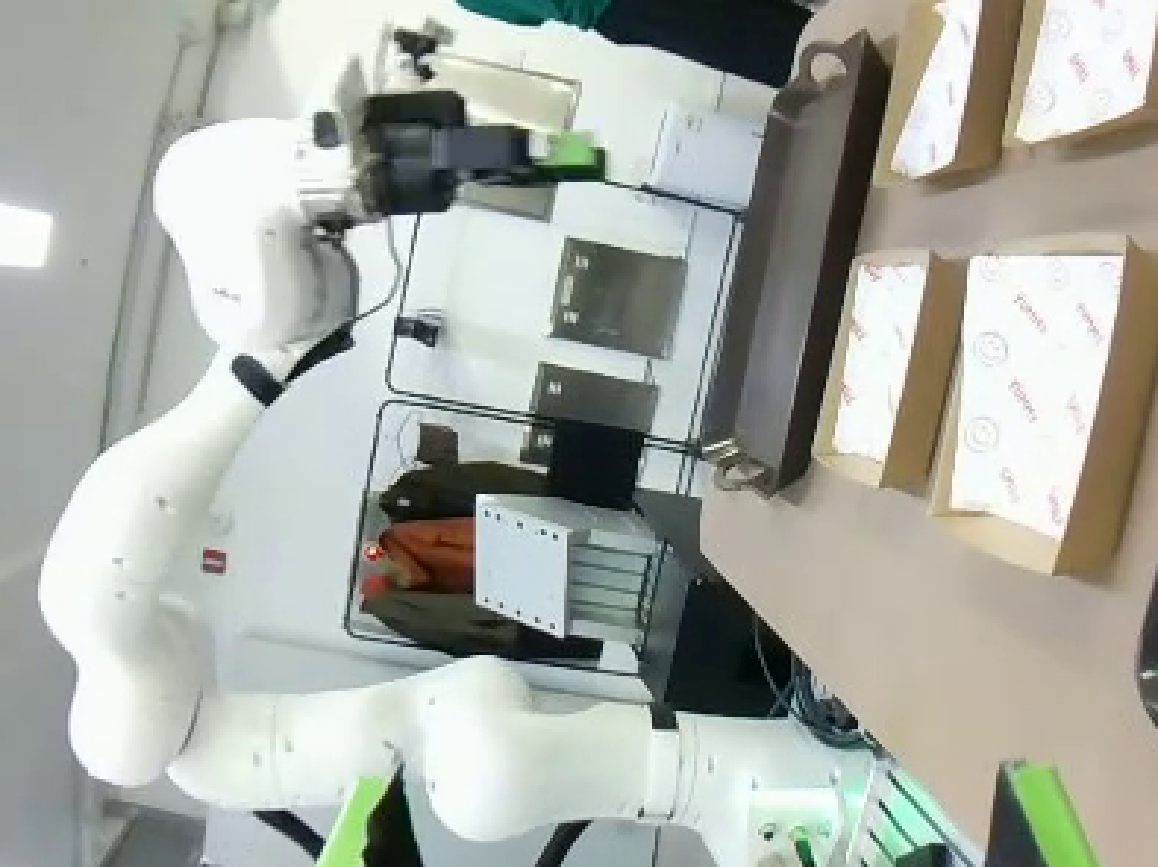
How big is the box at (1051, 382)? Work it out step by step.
Real span ≈ 15.2 cm
Edges: (1021, 566), (1076, 235)
Apparent span = √((1076 − 1021)² + (566 − 235)²) = 336 px
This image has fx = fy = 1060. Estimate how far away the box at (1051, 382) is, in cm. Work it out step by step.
Depth = focal length × real span / apparent span = 1060 × 15.2 / 336 = 48.0 cm
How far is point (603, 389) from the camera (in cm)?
467.2
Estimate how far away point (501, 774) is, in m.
0.91
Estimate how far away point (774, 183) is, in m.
1.05
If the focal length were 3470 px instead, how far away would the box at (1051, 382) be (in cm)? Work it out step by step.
Depth = focal length × real span / apparent span = 3470 × 15.2 / 336 = 157.0 cm
